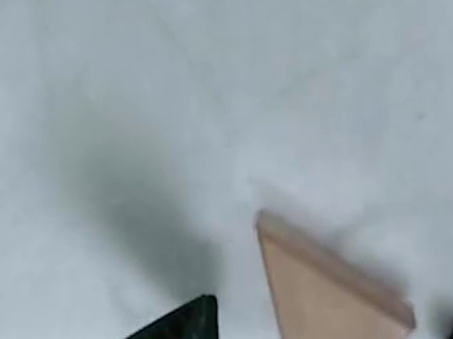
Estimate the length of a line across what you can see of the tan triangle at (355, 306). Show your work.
Physical size ≈ 2.6 cm
Opposite edges: (278, 324), (404, 295)
Size in pixels = √((404 − 278)² + (324 − 295)²) = 129 px
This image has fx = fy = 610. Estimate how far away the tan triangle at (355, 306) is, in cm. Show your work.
Depth = focal length × physical size / size in pixels = 610 × 2.6 / 129 = 12.3 cm
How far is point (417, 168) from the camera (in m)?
0.110
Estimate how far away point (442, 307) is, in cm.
12.4
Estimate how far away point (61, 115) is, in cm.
11.2
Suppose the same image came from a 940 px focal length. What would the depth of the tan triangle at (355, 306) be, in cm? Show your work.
Depth = focal length × physical size / size in pixels = 940 × 2.6 / 129 = 18.9 cm
